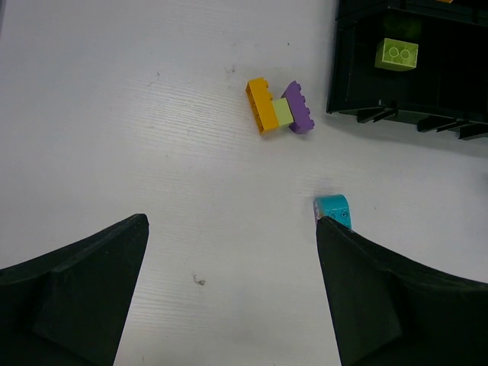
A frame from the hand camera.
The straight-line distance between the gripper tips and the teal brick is 238 mm.
